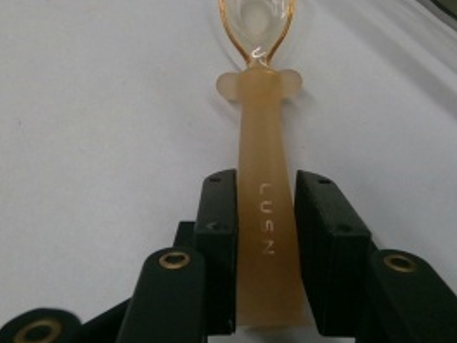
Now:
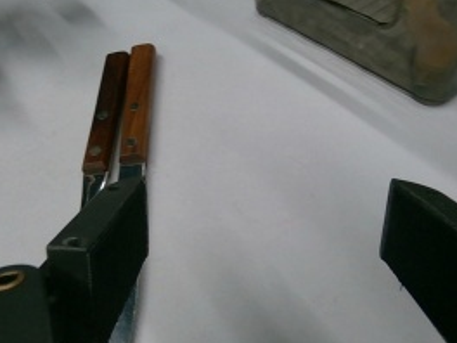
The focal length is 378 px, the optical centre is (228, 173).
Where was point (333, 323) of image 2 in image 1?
[114, 102]
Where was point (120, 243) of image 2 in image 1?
on the gripper
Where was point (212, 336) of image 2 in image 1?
out of view
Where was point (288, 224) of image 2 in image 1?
[93, 11]
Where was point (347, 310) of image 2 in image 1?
[131, 91]
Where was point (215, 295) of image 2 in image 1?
out of view
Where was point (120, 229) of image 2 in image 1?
on the gripper
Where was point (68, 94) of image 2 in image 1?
out of view
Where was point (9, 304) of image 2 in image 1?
on the gripper
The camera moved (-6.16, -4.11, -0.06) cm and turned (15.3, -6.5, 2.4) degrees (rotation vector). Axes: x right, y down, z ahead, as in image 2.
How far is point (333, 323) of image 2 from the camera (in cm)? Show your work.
Match in image 1: (114, 102)
Lens distortion: small
Corrected for the turn = (114, 102) rotated by (-15.3, 6.5, -2.4) degrees = (160, 208)
Parallax in x = 160 - 333 = -173 px
Pixels from centre = 160 - 228 = -68 px
Depth = (focal length * move right - pixels from centre * move ahead) / parallax = (378 * (-6.16) - (-68) * (-0.06)) / (-173) = (-2328.48 - 4.08) / (-173) = -2332.56 / (-173) = 13.5 cm
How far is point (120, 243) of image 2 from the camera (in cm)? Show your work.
Match in image 1: it moves with the camera, so can't triangulate
Estimated depth ≈ 8.0 cm
